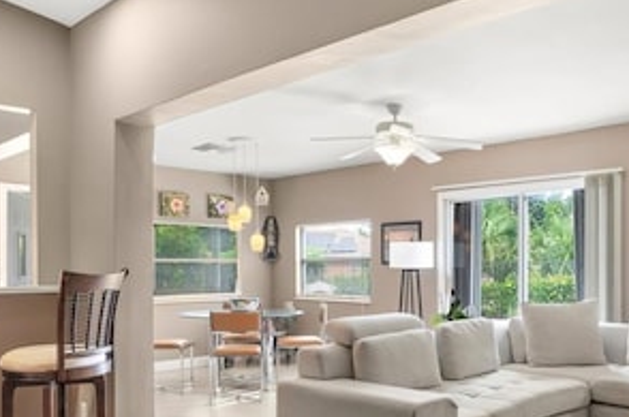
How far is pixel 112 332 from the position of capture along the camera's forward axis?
3.42 meters

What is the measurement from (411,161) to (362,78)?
294 centimetres

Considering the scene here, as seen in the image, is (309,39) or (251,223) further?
(251,223)

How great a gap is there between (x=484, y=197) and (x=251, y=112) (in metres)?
2.72

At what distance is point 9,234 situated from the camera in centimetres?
604

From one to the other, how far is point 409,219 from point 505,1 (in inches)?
210

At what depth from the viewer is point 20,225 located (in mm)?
6093

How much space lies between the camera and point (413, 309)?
7026 mm

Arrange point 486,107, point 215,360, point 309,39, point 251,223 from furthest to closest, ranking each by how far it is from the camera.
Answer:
1. point 251,223
2. point 215,360
3. point 486,107
4. point 309,39

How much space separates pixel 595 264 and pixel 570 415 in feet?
6.60

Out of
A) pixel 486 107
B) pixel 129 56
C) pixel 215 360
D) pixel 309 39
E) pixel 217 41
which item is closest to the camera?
pixel 309 39

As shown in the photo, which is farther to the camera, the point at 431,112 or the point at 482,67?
the point at 431,112

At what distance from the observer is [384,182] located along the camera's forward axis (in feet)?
24.8

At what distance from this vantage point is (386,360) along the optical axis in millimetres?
3494

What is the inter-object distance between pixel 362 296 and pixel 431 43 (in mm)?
4555

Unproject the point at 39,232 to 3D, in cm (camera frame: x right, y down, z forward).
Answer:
(-159, 17, 385)

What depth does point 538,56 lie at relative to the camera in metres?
3.89

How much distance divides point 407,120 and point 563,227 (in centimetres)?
199

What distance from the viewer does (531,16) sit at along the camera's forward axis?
3.31 m

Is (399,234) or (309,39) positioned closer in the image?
(309,39)

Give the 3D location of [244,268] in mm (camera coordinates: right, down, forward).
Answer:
(-925, 868, 8724)

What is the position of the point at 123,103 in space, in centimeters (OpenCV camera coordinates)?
(-101, -54, 359)

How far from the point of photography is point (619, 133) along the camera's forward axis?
546 centimetres
